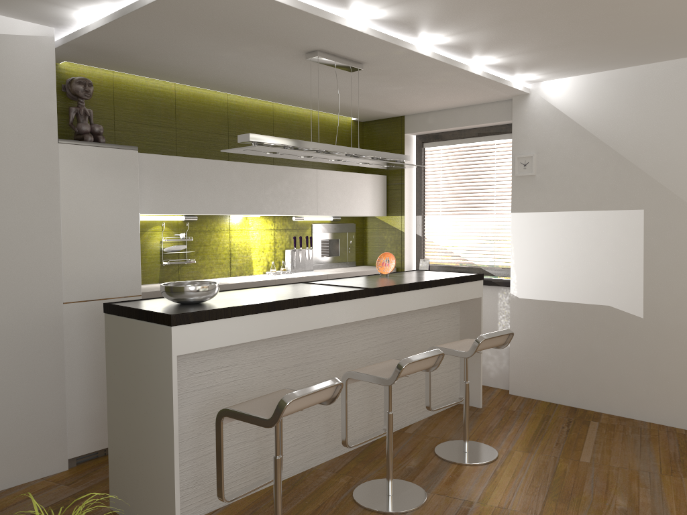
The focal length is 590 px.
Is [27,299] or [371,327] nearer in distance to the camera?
[27,299]

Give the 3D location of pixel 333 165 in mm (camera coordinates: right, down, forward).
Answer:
(-101, -962, 6206)

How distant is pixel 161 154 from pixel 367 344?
2.22 meters

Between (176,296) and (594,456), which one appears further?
(594,456)

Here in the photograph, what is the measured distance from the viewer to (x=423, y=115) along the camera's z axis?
19.7 ft

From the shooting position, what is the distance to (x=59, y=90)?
4110 mm

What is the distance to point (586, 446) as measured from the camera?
4.12 m

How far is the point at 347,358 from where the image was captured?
4.02 meters

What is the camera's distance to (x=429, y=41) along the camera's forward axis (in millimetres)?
3925

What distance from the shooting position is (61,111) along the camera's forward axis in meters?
4.13

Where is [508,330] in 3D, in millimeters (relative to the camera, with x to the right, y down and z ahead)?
(1082, 481, 3894)

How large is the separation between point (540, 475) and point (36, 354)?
10.4 ft

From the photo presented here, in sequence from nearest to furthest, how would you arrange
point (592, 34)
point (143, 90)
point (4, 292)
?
point (4, 292) → point (592, 34) → point (143, 90)

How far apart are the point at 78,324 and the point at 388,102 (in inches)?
129

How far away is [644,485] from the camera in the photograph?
11.5 feet

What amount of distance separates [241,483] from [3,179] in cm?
222

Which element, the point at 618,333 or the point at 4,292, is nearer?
the point at 4,292

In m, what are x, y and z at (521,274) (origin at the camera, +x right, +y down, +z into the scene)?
(1.58, 0.15, 5.27)

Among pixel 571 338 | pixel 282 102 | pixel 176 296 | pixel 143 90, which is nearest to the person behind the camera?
pixel 176 296

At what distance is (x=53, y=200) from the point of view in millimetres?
3652

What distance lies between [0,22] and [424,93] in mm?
3158

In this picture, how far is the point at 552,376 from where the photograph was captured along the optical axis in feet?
16.8

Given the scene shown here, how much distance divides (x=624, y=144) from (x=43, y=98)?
4.15 m
